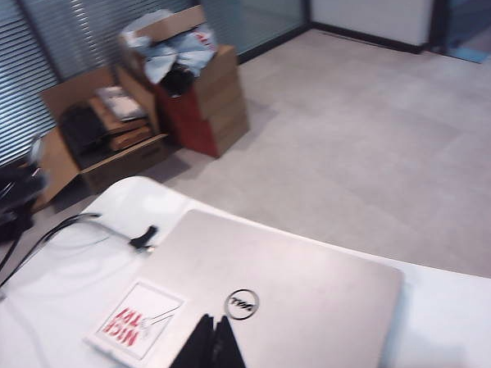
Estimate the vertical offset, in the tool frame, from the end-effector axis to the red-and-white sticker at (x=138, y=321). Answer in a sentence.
Move the gripper 0.294 metres down.

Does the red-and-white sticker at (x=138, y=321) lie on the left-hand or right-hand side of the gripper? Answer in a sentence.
I'd say left.

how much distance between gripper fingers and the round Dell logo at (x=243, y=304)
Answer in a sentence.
It's 0.363 metres.

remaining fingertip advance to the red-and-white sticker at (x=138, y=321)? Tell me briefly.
Approx. 0.236 metres.

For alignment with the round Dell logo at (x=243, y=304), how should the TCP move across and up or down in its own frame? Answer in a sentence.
It's 0.006 metres left and 0.270 metres down.

